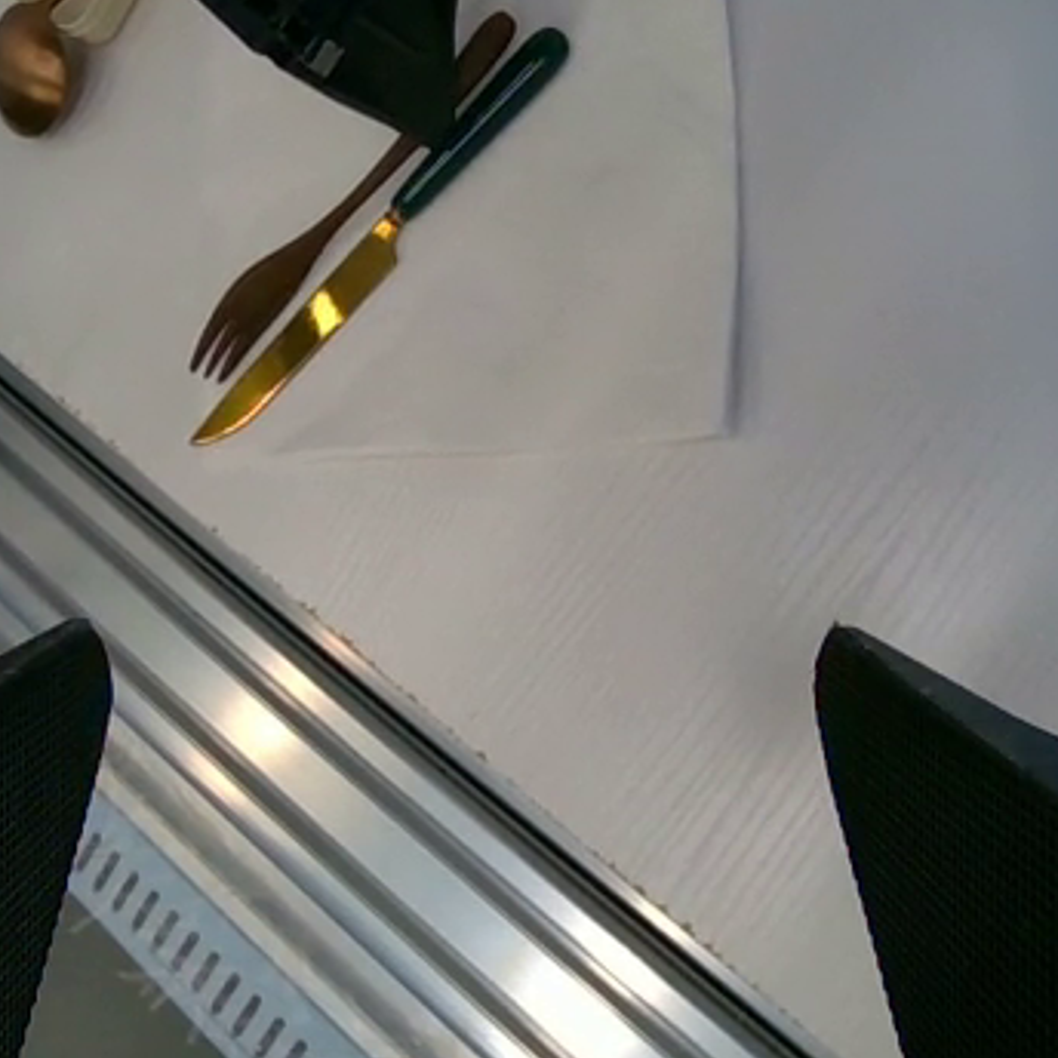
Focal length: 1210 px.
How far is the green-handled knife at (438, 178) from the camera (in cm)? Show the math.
True span ~ 18.9 cm
Edge pixels: (216, 442), (561, 33)
Apparent span = sqrt((561 - 216)**2 + (442 - 33)**2) = 535 px
Distance = focal length * true span / apparent span = 1210 * 18.9 / 535 = 42.7 cm
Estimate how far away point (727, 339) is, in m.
0.377
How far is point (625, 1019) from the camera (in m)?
0.372
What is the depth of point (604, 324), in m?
0.394
